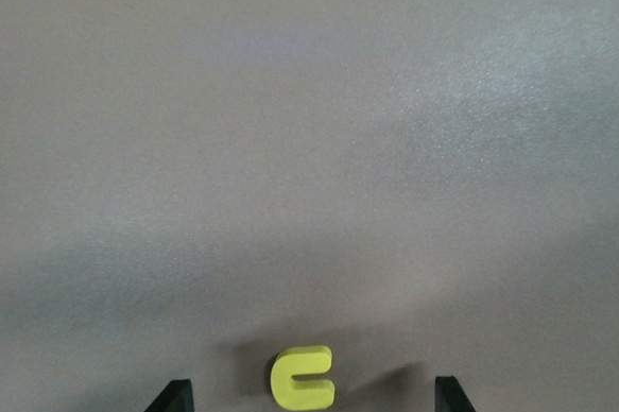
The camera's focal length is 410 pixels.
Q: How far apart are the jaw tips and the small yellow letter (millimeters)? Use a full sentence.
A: Measured from the fingertips, the small yellow letter is 4 mm away.
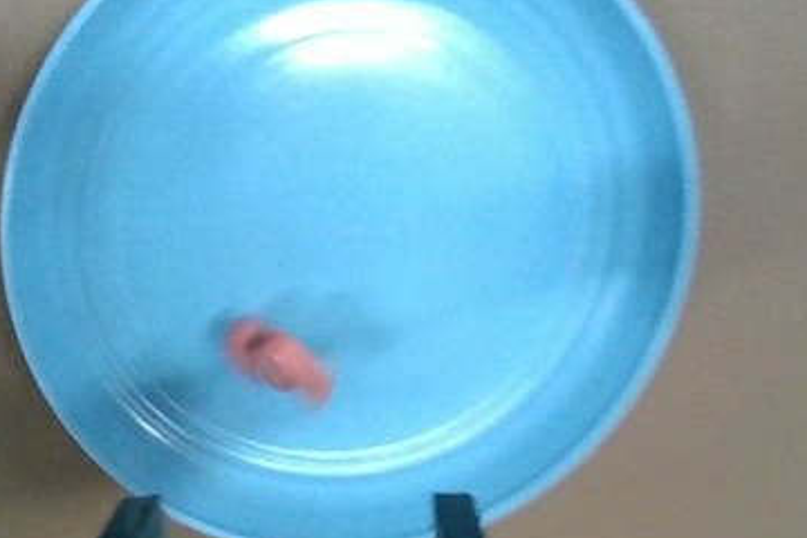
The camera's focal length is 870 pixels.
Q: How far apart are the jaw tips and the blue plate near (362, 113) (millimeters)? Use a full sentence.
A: Measured from the fingertips, the blue plate is 126 mm away.
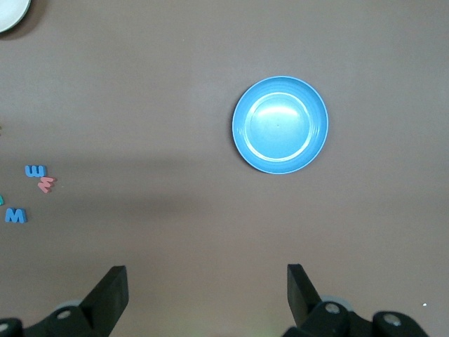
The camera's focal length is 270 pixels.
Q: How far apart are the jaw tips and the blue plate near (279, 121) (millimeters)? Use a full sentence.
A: Measured from the fingertips, the blue plate is 448 mm away.
